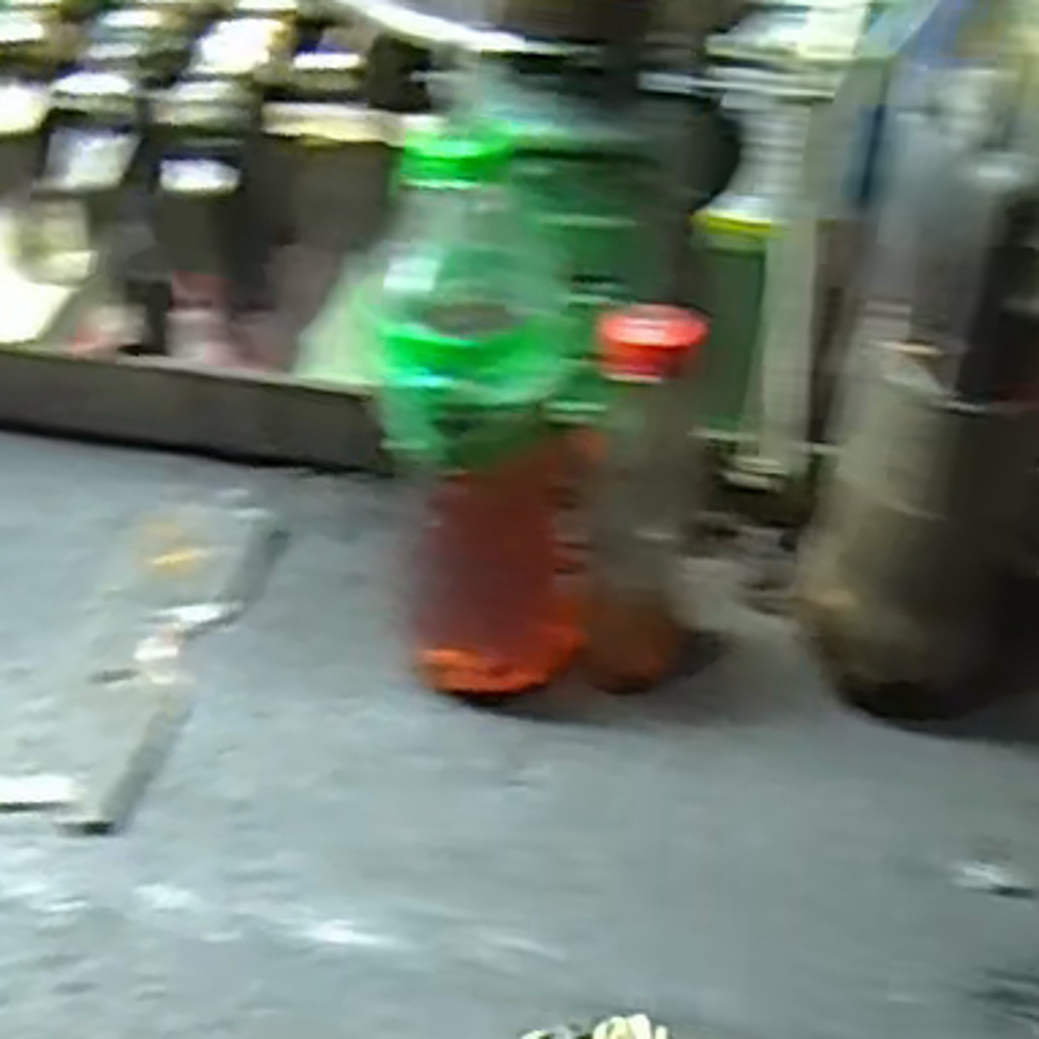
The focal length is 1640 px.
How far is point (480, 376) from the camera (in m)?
0.67
